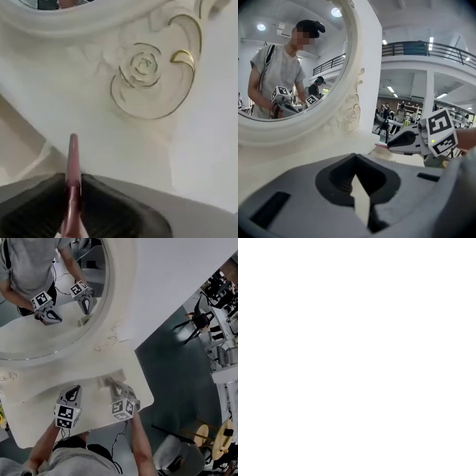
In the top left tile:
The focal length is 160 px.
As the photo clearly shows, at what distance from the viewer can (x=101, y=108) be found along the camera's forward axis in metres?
0.277

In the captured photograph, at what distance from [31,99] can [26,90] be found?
0.90 inches

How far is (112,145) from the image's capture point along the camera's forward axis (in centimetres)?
23.0

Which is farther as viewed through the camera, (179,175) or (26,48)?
(179,175)

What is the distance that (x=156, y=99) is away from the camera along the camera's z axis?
250 mm

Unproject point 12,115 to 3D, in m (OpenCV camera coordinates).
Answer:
(-0.199, -0.002, 0.254)

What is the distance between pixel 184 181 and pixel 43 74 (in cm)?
35.6

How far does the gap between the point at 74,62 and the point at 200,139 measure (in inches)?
10.21

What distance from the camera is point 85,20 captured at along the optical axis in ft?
0.692

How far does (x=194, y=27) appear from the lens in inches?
7.84

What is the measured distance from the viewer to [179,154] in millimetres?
296

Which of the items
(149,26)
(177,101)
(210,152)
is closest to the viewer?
(149,26)

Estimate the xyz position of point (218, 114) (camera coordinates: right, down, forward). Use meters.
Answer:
(0.166, -0.004, 0.255)

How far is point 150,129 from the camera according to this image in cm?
27.6

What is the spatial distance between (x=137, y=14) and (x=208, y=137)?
0.233 metres

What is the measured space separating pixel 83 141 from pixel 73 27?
0.179 m

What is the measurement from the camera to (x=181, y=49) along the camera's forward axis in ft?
0.709

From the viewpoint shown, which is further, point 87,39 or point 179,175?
point 179,175

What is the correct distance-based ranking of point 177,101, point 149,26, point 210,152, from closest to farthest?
point 149,26, point 177,101, point 210,152

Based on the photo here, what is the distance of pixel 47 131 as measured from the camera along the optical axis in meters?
0.174

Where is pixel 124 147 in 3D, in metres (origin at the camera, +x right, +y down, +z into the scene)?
(0.009, 0.043, 0.242)

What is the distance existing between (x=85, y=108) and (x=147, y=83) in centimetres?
11.0
